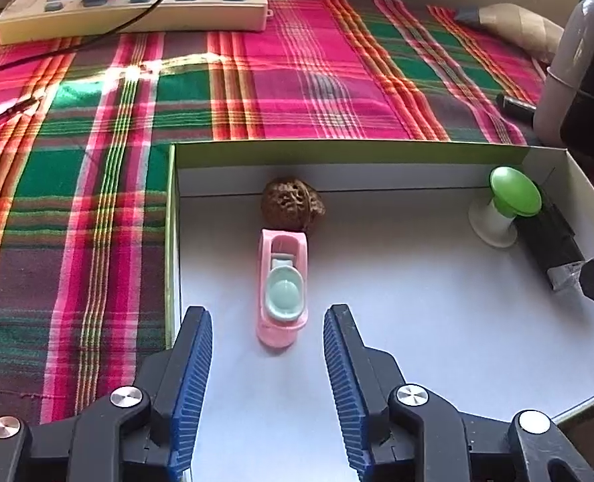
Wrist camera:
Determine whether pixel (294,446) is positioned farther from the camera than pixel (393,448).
yes
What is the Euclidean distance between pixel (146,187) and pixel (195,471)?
approx. 13.7 cm
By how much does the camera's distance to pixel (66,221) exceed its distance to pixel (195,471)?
approx. 5.4 cm
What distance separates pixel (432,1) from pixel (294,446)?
approx. 57.8 cm
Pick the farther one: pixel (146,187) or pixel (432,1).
pixel (432,1)
